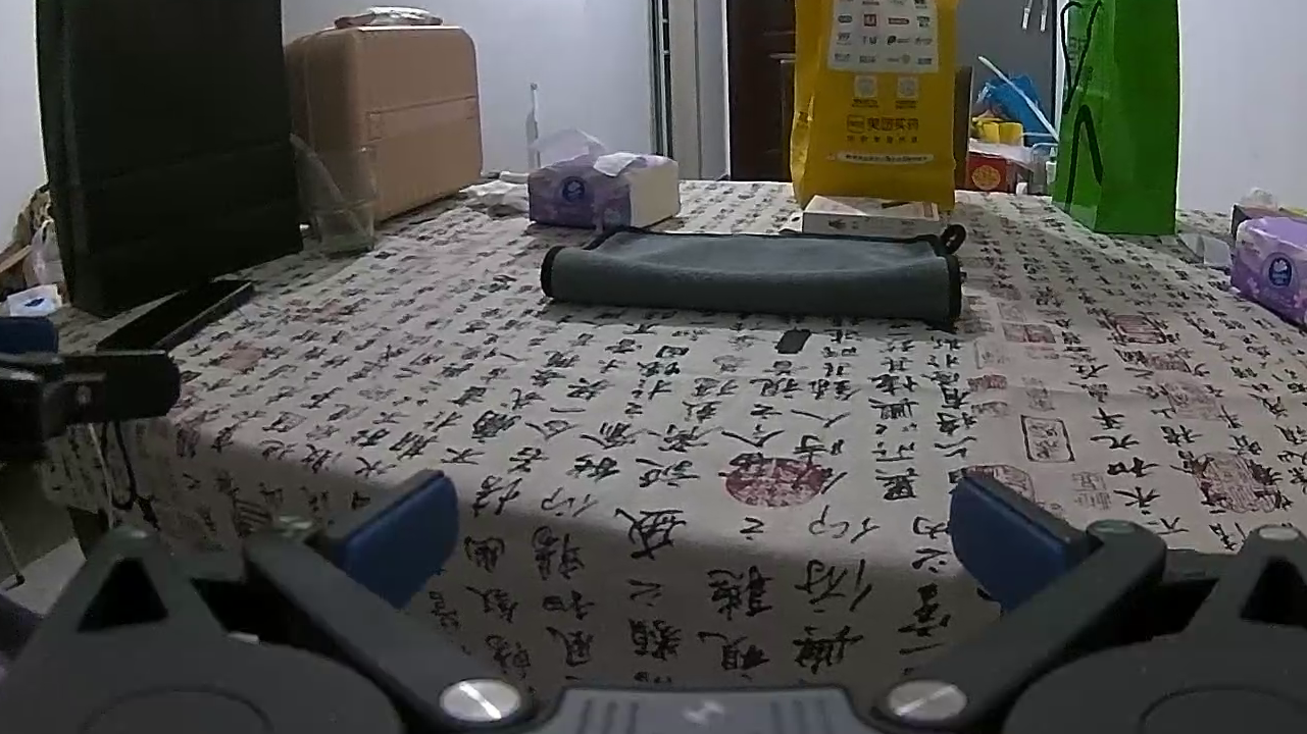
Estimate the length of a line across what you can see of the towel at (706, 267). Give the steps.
True span ≈ 28.7 cm
Opposite edges: (543, 260), (962, 278)
Span in pixels = √((962 - 543)² + (278 - 260)²) = 419 px
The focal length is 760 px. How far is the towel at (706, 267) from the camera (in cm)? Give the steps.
Distance = focal length · true span / span in pixels = 760 · 28.7 / 419 = 52.1 cm
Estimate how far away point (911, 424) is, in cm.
35.1
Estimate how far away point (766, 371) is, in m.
0.41
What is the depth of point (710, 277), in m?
0.51
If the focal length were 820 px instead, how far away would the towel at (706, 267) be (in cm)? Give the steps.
Distance = focal length · true span / span in pixels = 820 · 28.7 / 419 = 56.2 cm
